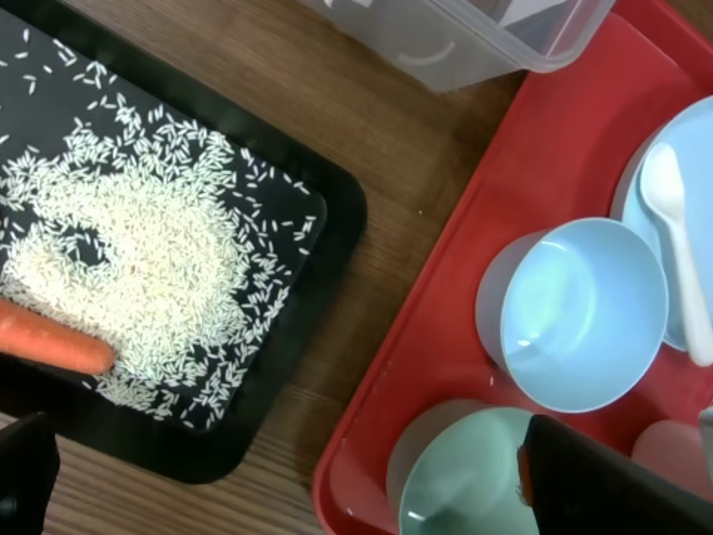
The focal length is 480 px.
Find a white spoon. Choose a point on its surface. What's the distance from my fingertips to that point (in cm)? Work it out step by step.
Where the fingertips would meet: at (288, 439), depth ≈ 9.5 cm
White spoon: at (660, 179), depth ≈ 32.5 cm
Forward = object depth - fingertip depth = 32.5 - 9.5 = 23.0 cm
Right of the fingertips ≈ 25.1 cm
Down from the fingertips ≈ -9.5 cm
Total distance = √(forward² + right² + down²) = √(23.0² + 25.1² + (-9.5)²) = 35.3 cm
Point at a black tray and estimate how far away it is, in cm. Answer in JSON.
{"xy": [195, 458], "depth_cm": 28.3}
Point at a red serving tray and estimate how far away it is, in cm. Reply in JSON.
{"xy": [587, 110], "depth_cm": 32.4}
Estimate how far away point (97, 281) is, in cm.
26.8
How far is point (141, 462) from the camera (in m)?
0.267
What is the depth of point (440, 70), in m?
0.267
